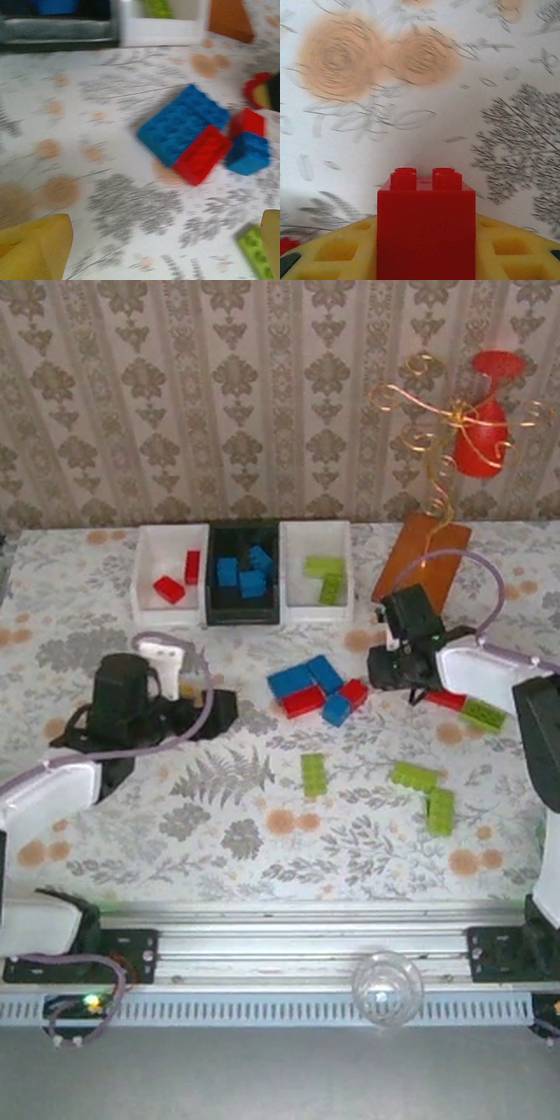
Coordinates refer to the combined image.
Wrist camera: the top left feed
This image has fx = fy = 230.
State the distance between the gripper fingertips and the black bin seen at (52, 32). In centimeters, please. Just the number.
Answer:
20.5
